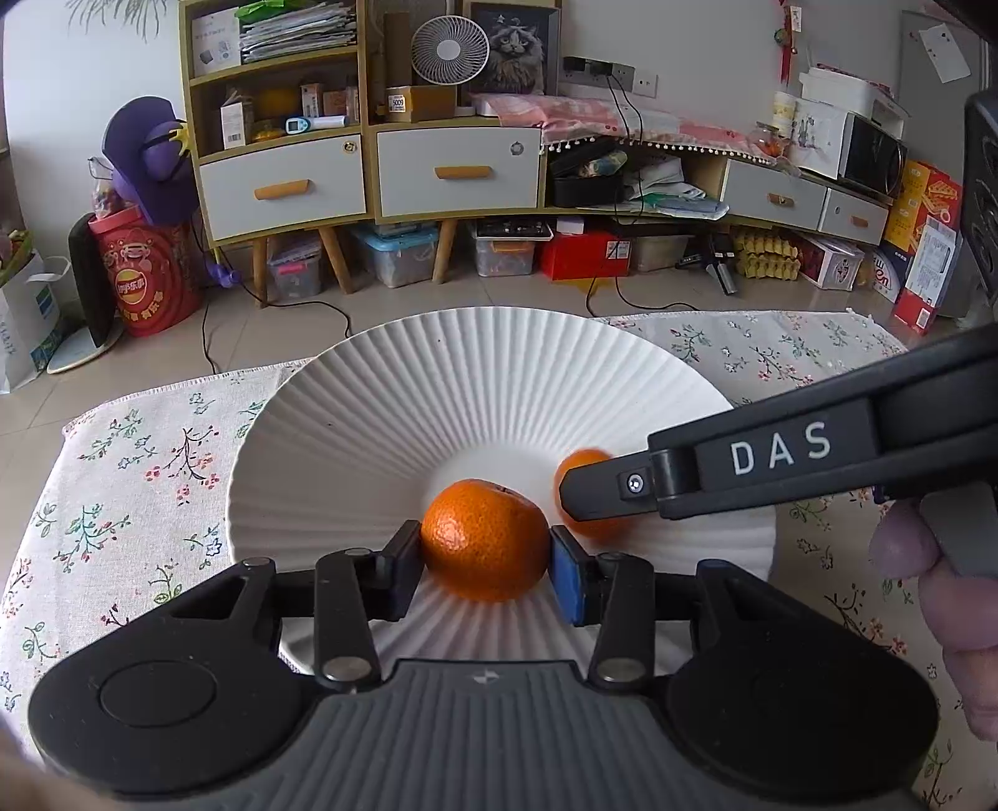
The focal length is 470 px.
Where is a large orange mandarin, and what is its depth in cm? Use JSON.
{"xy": [486, 547], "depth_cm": 12.7}
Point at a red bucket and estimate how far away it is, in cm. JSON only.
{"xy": [147, 260], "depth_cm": 83.9}
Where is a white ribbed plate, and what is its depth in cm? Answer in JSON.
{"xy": [421, 403], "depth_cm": 21.9}
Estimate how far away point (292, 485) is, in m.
0.166
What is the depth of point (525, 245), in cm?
107.3
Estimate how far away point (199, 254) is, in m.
0.963
